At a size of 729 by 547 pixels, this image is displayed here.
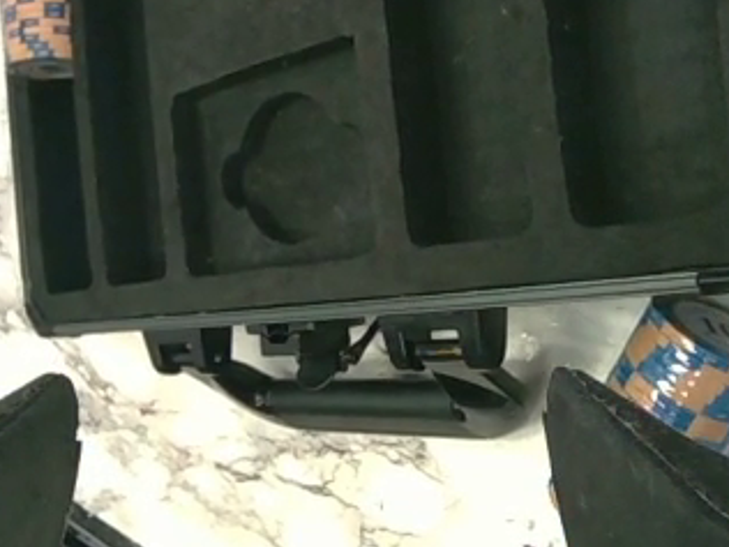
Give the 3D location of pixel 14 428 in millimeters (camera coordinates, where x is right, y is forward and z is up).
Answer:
(-47, 119, -21)

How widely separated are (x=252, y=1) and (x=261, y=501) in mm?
220

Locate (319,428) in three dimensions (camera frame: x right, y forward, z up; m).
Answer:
(-0.018, 0.355, -0.061)

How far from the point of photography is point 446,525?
0.338m

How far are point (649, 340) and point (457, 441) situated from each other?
10.7 cm

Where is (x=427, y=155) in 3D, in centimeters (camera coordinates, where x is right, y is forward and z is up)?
(1.9, 27.2, 3.5)

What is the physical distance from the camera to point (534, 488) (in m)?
0.312

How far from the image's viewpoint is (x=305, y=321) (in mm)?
297

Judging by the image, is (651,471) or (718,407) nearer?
(651,471)

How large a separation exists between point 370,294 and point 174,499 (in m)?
0.224

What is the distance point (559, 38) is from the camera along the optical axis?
0.773ft

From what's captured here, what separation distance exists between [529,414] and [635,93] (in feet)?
0.394

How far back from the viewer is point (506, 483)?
1.047ft

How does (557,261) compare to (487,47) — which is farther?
(487,47)

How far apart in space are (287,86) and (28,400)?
0.201 metres

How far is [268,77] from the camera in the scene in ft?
1.031

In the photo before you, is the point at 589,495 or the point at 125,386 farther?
the point at 125,386

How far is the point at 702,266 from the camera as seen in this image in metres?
0.210

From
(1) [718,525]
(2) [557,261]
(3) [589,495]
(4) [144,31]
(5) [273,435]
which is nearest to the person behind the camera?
(1) [718,525]

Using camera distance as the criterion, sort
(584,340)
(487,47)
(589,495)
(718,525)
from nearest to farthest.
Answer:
(718,525)
(589,495)
(487,47)
(584,340)

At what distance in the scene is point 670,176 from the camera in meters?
0.236

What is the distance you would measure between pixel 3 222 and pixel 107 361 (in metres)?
0.126

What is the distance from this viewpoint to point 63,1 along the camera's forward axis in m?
0.375
